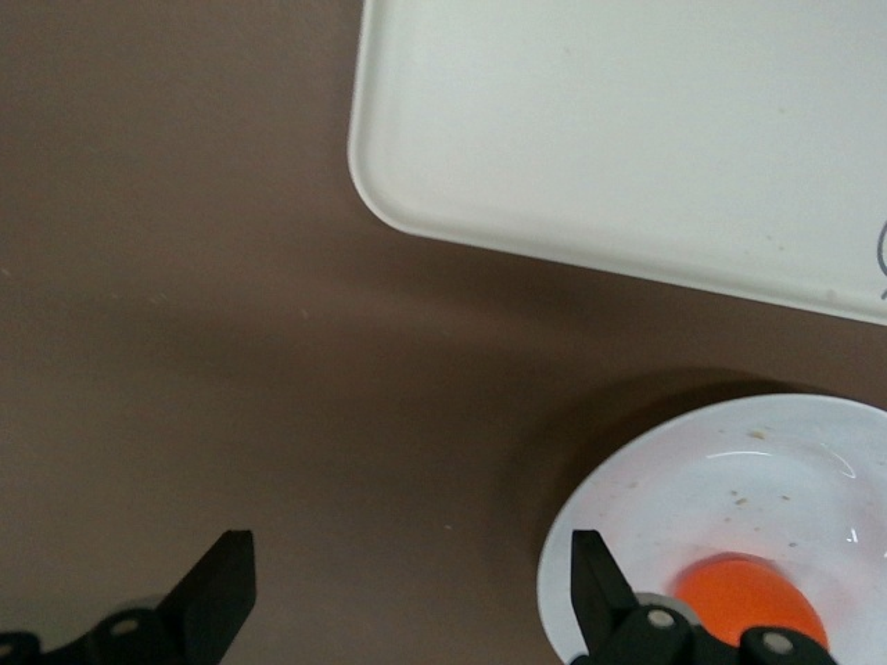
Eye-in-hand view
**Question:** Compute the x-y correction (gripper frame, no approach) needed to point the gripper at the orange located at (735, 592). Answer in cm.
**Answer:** Right: 17.0cm; down: 9.0cm

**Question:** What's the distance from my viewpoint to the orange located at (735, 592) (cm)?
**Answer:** 29.6cm

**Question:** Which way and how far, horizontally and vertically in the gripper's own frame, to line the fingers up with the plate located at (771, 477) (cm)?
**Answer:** Right: 18.6cm; down: 2.4cm

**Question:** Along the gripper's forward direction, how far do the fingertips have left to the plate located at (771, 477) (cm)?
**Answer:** 12.5cm

